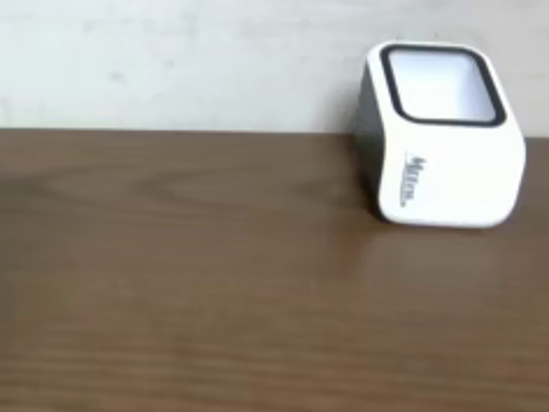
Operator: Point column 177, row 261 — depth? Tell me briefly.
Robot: The depth of point column 177, row 261 is 44.5 cm.
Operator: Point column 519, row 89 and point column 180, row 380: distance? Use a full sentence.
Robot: Measured point to point, point column 519, row 89 and point column 180, row 380 are 41.8 cm apart.
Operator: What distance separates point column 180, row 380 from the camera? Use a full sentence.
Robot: Seen from the camera, point column 180, row 380 lies at a depth of 35.5 cm.
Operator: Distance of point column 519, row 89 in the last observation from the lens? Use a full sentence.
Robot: Measured from the camera, point column 519, row 89 in the last observation is 65.7 cm away.
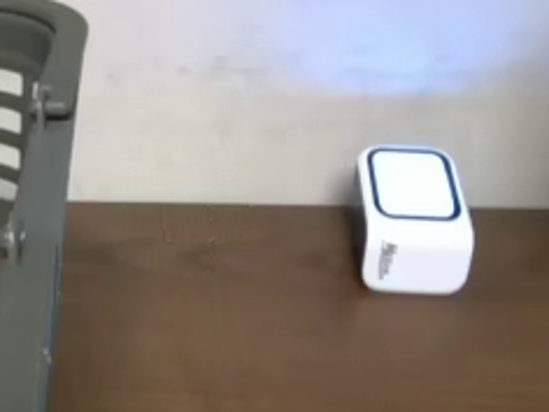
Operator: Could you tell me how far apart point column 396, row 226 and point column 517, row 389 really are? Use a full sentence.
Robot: The real-world distance between point column 396, row 226 and point column 517, row 389 is approximately 15.6 cm.
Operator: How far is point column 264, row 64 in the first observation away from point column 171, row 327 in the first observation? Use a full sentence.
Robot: In the real scene, point column 264, row 64 in the first observation and point column 171, row 327 in the first observation are separated by 27.6 cm, point to point.
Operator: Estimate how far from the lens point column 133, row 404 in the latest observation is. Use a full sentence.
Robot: The z-distance from the camera to point column 133, row 404 in the latest observation is 52.6 cm.
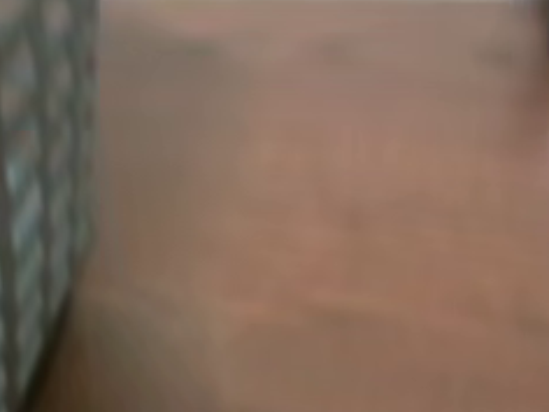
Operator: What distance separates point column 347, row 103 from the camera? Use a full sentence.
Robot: From where the picture was taken, point column 347, row 103 is about 49.3 cm away.
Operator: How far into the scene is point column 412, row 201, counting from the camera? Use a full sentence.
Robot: The camera is separated from point column 412, row 201 by 42.2 cm.
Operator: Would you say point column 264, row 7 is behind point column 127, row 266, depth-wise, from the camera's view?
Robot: yes
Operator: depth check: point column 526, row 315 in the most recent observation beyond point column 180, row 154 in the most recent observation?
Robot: no
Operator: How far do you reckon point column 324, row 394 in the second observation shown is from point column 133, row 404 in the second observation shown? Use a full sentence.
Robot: From point column 324, row 394 in the second observation shown to point column 133, row 404 in the second observation shown it is 13.9 cm.
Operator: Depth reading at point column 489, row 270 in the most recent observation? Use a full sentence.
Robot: Seen from the camera, point column 489, row 270 in the most recent observation lies at a depth of 38.5 cm.
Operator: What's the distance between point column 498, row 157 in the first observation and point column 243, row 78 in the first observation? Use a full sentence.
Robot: In the real scene, point column 498, row 157 in the first observation and point column 243, row 78 in the first observation are separated by 20.1 cm, point to point.
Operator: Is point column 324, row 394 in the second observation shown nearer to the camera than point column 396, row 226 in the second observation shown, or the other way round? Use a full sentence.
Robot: Of point column 396, row 226 in the second observation shown and point column 324, row 394 in the second observation shown, the shallower in depth is point column 324, row 394 in the second observation shown.
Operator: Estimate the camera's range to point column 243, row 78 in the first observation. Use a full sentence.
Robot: Point column 243, row 78 in the first observation appears at a camera distance of 60.3 cm.
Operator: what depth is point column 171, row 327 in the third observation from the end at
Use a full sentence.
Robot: The estimated depth of point column 171, row 327 in the third observation from the end from the camera is 39.0 cm.
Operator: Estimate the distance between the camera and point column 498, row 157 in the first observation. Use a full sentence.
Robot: Along the camera's viewing axis, point column 498, row 157 in the first observation is 50.4 cm out.
